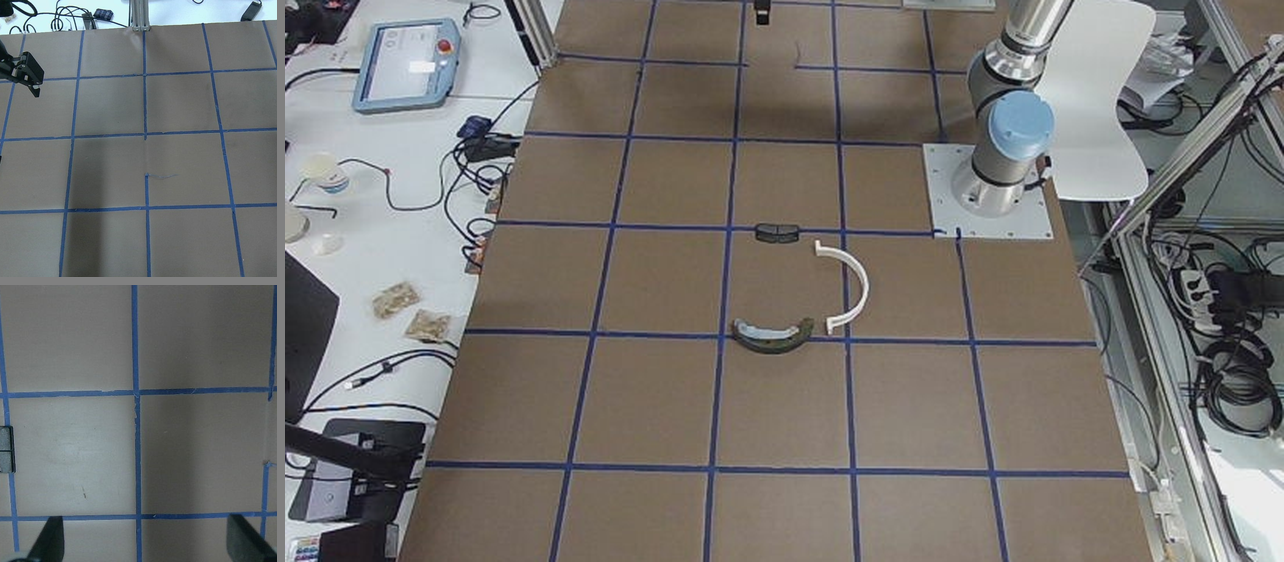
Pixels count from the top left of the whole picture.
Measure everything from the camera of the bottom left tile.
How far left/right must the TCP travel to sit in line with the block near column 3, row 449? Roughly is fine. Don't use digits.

left by twenty-four centimetres

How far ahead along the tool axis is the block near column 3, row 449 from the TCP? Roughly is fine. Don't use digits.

thirty-three centimetres

